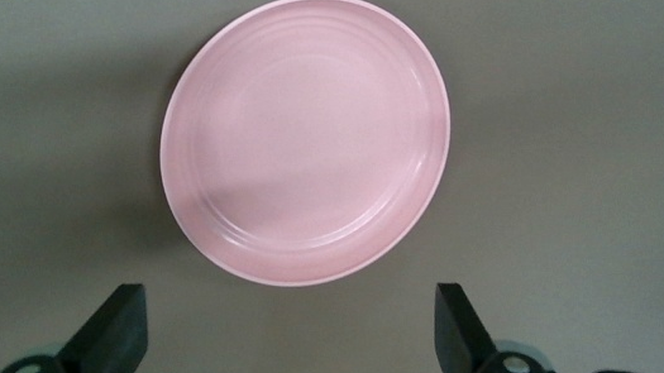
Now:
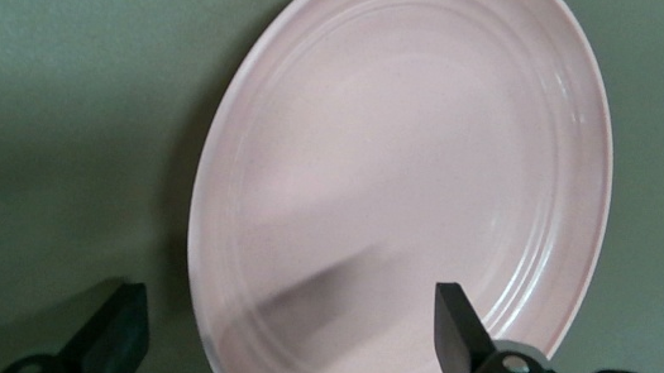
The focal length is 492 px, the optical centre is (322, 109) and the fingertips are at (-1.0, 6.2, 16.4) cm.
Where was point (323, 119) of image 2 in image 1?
[254, 86]
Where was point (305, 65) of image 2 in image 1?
[243, 54]
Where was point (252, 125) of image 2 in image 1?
[208, 83]
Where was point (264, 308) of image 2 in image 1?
[210, 191]
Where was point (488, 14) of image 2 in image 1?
[373, 38]
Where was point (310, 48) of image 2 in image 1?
[246, 45]
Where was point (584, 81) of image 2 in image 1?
[435, 88]
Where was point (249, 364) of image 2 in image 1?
[203, 223]
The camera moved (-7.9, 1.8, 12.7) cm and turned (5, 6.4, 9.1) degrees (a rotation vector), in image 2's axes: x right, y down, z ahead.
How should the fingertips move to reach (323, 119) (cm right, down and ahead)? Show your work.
Same point in image 1: (254, 86)
Lens distortion: small
Corrected for the turn = (254, 86) rotated by (-5, -6.4, -9.1) degrees = (198, 145)
Disparity in x = 198 - 323 = -125 px
Pixels from centre = 198 - 322 = -124 px
Depth = (focal length * move right - pixels from centre * move ahead) / disparity = (492 * (-7.9) - (-124) * 12.7) / (-125) = (-3886.8 - (-1574.8)) / (-125) = -2312 / (-125) = 18.5 cm
Right of the camera = (x - centre x) * depth / focal length = (323 - 322) * 18.5 / 492 = 0.0 cm
Down from the camera = (y - centre y) * depth / focal length = (119 - 109) * 18.5 / 492 = 0.4 cm
From the fingertips = (right, down, depth) - fingertips = (0.0, 0.4, 18.5) - (-1.0, 6.2, 16.4) = (1.0, -5.8, 2.1) cm
Would closing now pinch that exact spot? no
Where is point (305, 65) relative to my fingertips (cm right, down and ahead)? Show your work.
Same point in image 1: (243, 54)
Lens distortion: small
Corrected for the turn = (243, 54) rotated by (-5, -6.4, -9.1) degrees = (182, 114)
Disparity in x = 182 - 305 = -123 px
Pixels from centre = 182 - 322 = -140 px
Depth = (focal length * move right - pixels from centre * move ahead) / disparity = (492 * (-7.9) - (-140) * 12.7) / (-123) = (-3886.8 - (-1778)) / (-123) = -2108.8 / (-123) = 17.1 cm
Right of the camera = (x - centre x) * depth / focal length = (305 - 322) * 17.1 / 492 = -0.6 cm
Down from the camera = (y - centre y) * depth / focal length = (65 - 109) * 17.1 / 492 = -1.5 cm
From the fingertips = (right, down, depth) - fingertips = (-0.6, -1.5, 17.1) - (-1.0, 6.2, 16.4) = (0.4, -7.7, 0.7) cm
Would closing now pinch that exact spot? no
